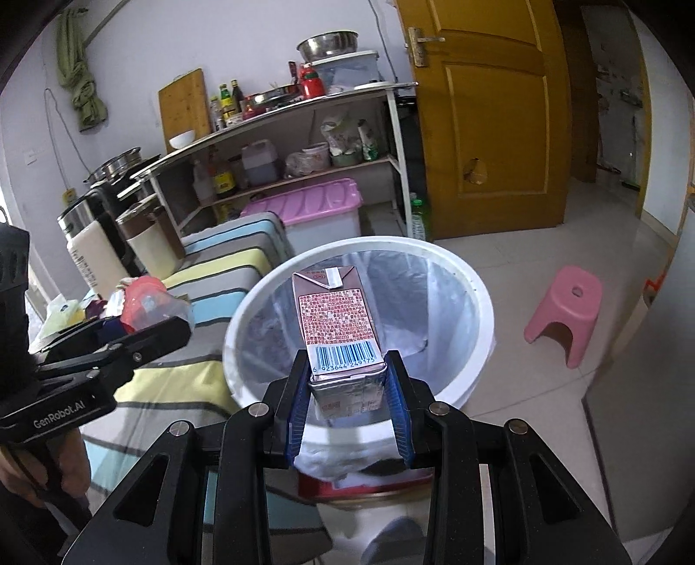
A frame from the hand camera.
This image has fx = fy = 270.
In this photo, of the point at [216, 245] and the point at [320, 464], the one closer to the camera is the point at [320, 464].
The point at [231, 324] sits 249 millimeters from the camera.
Judging by eye, the point at [291, 279] is 315 millimeters from the camera.
Between the point at [236, 78] and the point at [267, 311], the one that lies farther from the camera is the point at [236, 78].
The z-distance from the camera to the point at [408, 321] is 360 millimeters.
The actual distance between the point at [231, 324] and the point at [216, 245] is close to 246 millimeters.
The distance from the point at [267, 311] to the point at [236, 78] is 1364 millimeters.
